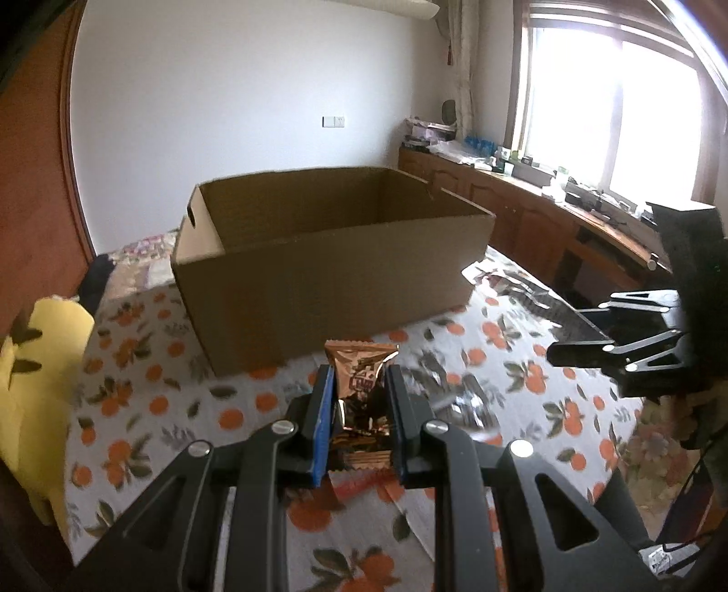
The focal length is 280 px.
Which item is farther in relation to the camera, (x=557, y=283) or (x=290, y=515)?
(x=557, y=283)

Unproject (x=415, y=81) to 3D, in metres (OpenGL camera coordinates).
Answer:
(0.439, 1.804, -1.733)

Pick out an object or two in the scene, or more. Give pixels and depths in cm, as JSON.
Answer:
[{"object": "small copper-brown foil snack packet", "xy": [362, 383], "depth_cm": 11.8}, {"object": "open brown cardboard box", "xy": [328, 278], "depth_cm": 21.4}, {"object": "round table", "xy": [137, 410], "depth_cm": 17.9}]

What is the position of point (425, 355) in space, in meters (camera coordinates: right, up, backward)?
(0.064, -0.053, -0.273)

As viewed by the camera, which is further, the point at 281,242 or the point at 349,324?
the point at 349,324

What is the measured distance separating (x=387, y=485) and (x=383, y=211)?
0.412 m

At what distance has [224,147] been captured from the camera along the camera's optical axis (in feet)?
4.914

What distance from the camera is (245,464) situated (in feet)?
0.198

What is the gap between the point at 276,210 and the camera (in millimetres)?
386

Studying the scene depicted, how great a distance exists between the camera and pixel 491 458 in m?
0.068

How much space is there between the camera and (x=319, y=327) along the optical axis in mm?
244

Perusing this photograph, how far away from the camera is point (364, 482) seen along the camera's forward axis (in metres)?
0.168

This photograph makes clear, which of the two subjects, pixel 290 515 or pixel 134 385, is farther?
pixel 134 385

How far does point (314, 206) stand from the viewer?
0.409 m

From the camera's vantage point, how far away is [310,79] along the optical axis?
145.0cm

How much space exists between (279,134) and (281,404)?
6.376 ft

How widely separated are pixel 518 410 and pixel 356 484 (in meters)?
0.163

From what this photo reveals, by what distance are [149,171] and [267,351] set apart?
6.358 ft
